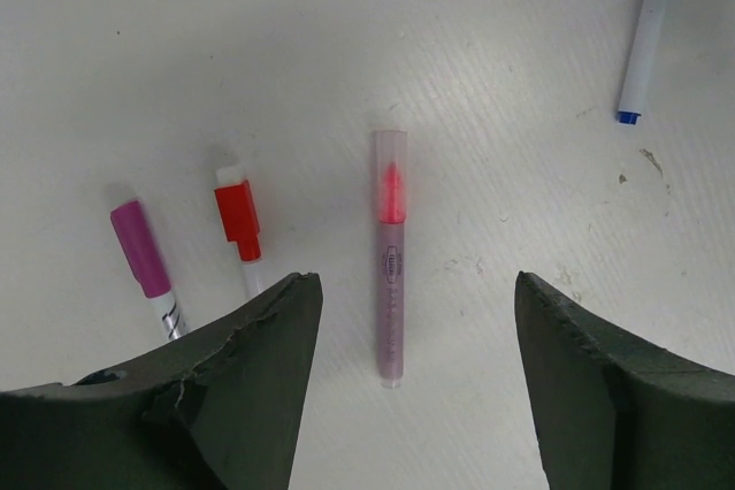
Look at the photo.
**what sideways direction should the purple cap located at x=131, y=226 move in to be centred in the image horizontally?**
right

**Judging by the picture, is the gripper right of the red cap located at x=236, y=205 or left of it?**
right

